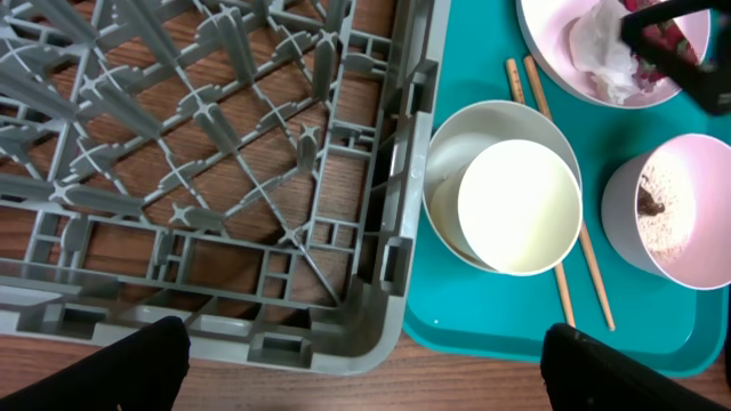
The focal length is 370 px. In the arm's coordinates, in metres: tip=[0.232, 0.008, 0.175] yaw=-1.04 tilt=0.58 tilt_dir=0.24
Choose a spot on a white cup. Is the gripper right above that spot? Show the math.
White cup: pixel (520, 206)
Where the gripper would land: (320, 276)
Offset right in the image: about 0.108 m
Offset up in the image: about 0.046 m
Image right, in the arm's axes = (cos(yaw), sin(yaw)) = (cos(-1.04), sin(-1.04)) = (0.506, -0.862)
Image up, in the arm's axes = (-sin(yaw), cos(yaw)) = (0.862, 0.506)
Move = offset right * image right + offset up * image up = 0.108 * (0.506, -0.862) + 0.046 * (0.862, 0.506) = (0.094, -0.070) m
Goal = tip + move = (0.232, 0.008) + (0.094, -0.070) = (0.326, -0.062) m
Distance to move = sqrt(0.094^2 + (-0.070)^2) = 0.117 m
Lined up (within 0.02 m)? 0.117 >= 0.02, so no
